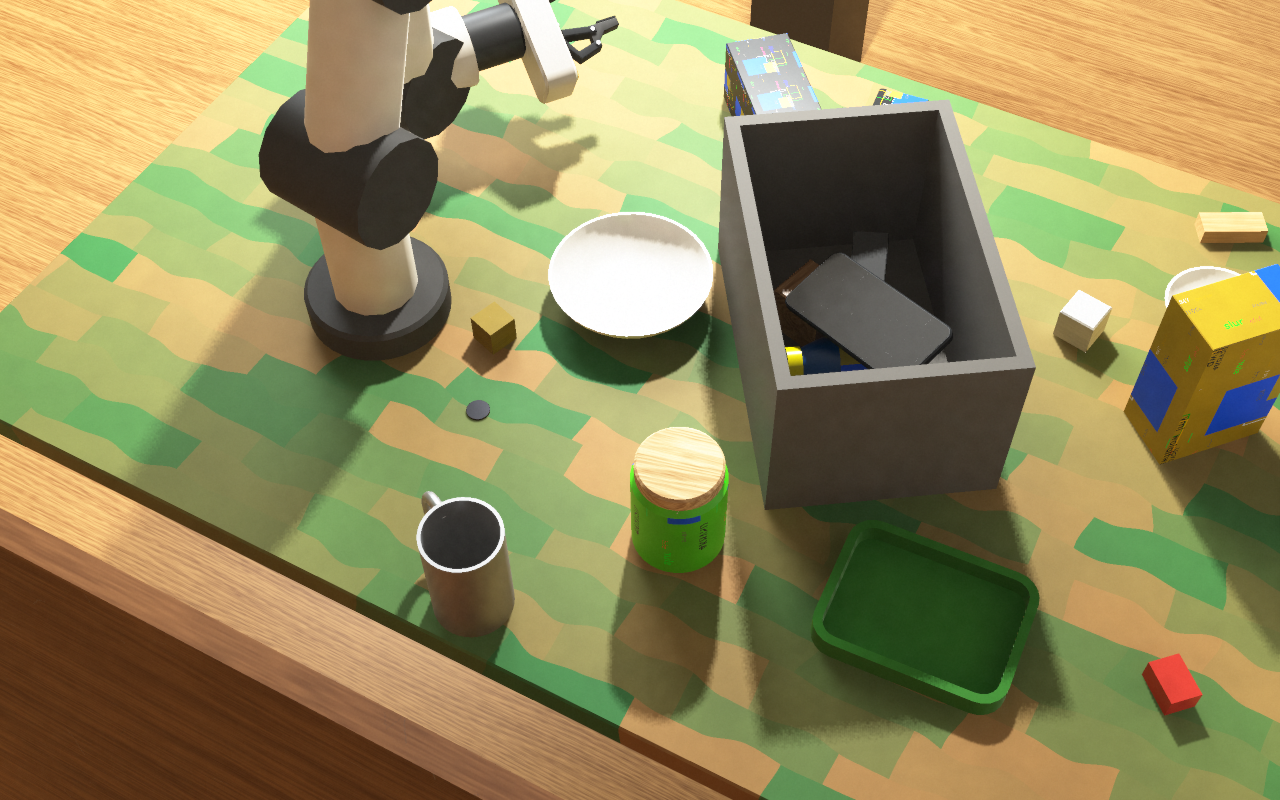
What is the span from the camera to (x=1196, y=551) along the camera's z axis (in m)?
1.27

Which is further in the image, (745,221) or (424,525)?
(745,221)

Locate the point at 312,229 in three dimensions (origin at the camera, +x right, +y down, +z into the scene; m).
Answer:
(-0.320, -0.167, 1.491)

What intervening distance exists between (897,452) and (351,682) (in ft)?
3.59

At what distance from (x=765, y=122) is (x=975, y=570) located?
0.42 m

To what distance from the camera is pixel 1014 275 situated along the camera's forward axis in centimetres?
144.7

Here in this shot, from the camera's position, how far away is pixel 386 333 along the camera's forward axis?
1367 millimetres

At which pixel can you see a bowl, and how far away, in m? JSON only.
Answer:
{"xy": [630, 274], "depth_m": 1.447}

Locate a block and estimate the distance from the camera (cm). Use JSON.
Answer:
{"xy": [1231, 227], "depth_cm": 145.9}

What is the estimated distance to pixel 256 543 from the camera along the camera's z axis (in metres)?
1.28

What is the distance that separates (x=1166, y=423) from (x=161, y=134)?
2.00 metres

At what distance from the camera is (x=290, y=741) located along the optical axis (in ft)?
2.96

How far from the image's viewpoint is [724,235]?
141.0cm

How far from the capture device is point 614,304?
4.676ft

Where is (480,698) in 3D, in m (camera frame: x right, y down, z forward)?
(-0.217, 0.405, 2.073)

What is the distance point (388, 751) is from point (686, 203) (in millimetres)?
806

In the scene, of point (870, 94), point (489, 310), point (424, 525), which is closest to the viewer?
point (424, 525)

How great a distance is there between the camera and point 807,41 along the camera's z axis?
259.9 cm
